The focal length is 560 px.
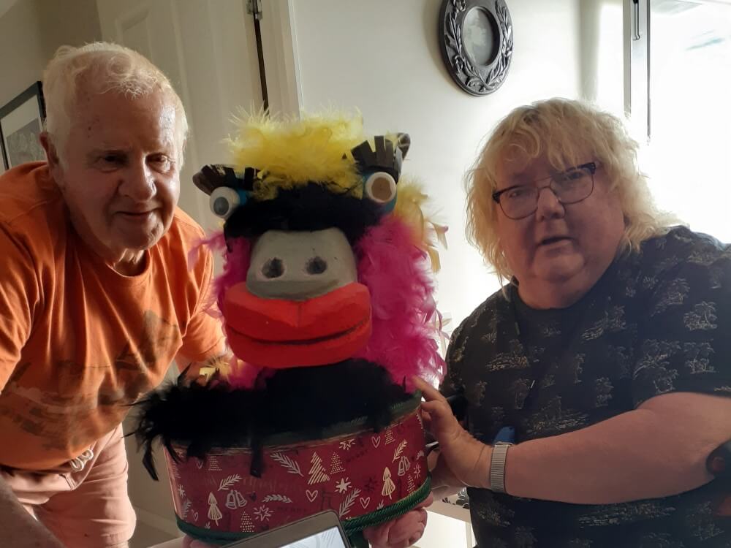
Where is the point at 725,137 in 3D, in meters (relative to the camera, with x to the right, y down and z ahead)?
(1.73, -0.66, 2.70)

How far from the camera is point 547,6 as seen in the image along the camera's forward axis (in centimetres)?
244

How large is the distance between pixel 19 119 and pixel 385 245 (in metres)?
2.46

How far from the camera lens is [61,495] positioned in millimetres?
1268

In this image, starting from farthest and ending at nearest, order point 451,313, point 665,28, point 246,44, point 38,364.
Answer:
point 665,28, point 451,313, point 246,44, point 38,364

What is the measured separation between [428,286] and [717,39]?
277 cm

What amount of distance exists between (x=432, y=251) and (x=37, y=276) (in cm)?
60

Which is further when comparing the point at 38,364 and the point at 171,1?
the point at 171,1

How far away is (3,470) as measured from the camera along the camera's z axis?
1017mm

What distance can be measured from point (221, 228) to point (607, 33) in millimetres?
2569

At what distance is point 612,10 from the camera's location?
2.62 meters

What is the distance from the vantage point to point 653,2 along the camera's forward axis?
99.8 inches

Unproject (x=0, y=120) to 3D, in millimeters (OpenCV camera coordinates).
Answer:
(-1711, -721, 2631)

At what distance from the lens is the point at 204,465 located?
0.60 metres

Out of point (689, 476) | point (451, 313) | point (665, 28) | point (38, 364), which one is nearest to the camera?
point (689, 476)

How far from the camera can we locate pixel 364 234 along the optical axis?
2.07 ft

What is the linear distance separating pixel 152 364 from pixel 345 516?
24.4 inches

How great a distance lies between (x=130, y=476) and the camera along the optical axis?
229 centimetres

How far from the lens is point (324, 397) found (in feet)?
1.94

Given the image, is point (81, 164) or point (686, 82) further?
point (686, 82)

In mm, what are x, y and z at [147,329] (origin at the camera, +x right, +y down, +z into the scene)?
(-407, 103, 1048)

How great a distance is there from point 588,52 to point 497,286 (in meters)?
1.19
